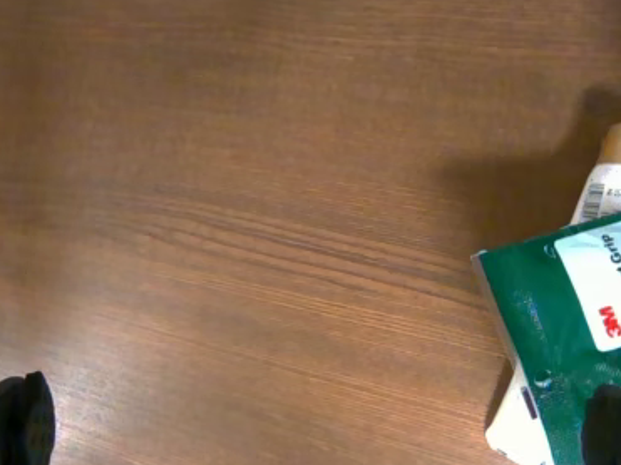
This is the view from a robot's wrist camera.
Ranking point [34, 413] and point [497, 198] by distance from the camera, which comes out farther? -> Point [497, 198].
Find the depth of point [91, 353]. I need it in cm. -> 44.8 centimetres or so.
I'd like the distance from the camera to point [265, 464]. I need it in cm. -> Roughly 39.8 centimetres from the viewpoint.
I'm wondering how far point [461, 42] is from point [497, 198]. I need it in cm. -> Somewhere around 11.6 centimetres.
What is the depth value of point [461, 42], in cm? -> 38.7 centimetres from the camera.
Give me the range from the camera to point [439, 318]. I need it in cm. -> That's 37.3 centimetres.
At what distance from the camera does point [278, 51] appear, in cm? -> I'd estimate 42.7 centimetres.
